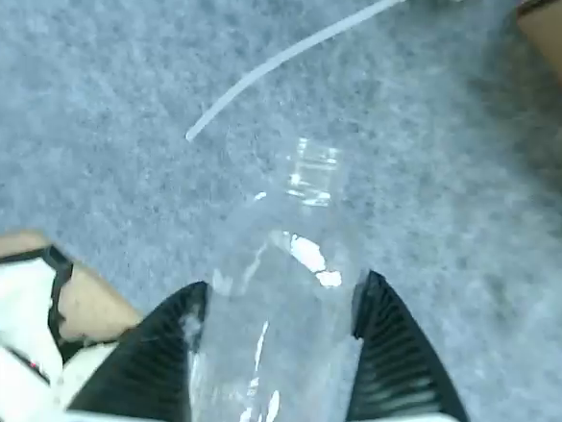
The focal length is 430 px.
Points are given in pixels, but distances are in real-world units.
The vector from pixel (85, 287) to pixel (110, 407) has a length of thirteen centimetres.
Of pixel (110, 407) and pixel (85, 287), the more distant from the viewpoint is pixel (85, 287).
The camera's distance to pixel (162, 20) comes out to sixteen centimetres.
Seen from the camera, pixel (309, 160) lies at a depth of seventeen centimetres.
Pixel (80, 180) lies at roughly eighteen centimetres from the camera.
